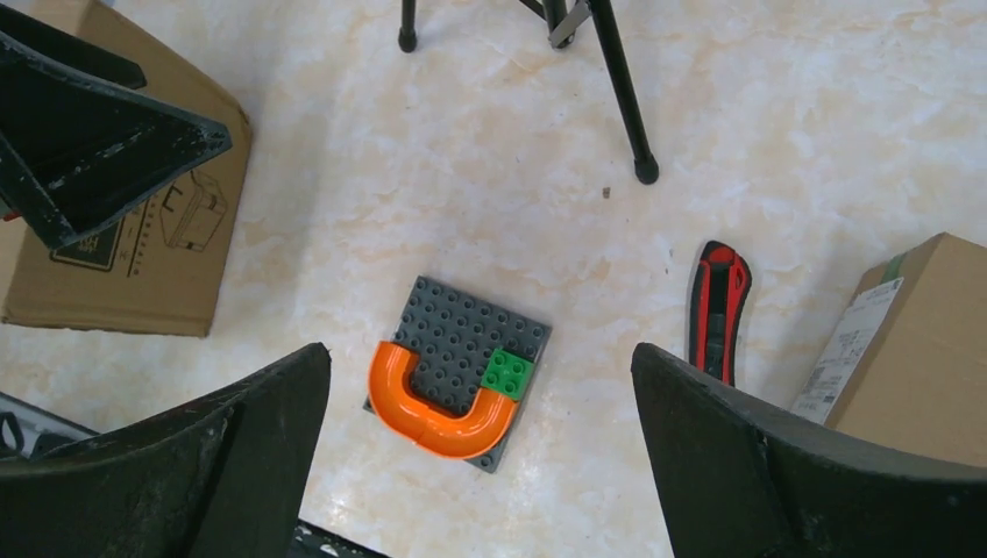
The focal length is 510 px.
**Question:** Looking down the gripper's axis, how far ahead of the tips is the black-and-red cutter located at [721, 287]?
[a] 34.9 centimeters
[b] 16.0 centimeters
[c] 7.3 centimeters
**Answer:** b

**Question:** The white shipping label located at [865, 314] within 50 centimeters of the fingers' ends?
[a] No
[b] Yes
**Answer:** b

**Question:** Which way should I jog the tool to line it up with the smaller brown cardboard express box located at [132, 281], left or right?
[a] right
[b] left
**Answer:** b

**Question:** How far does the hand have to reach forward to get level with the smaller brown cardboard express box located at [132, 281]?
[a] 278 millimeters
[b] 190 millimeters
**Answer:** b

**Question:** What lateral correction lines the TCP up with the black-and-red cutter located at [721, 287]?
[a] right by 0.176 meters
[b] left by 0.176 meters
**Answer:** a

